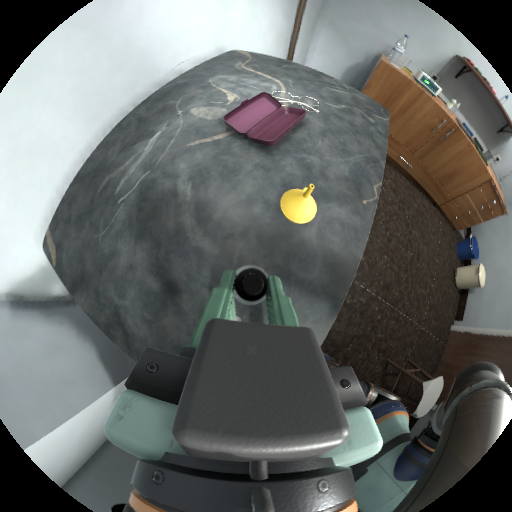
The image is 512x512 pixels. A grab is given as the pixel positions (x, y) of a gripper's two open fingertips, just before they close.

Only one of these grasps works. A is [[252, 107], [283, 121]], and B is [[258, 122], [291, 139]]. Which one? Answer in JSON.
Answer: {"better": "B", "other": "blocked"}

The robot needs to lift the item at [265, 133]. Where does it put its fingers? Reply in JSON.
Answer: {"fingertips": [[264, 117], [298, 133]]}

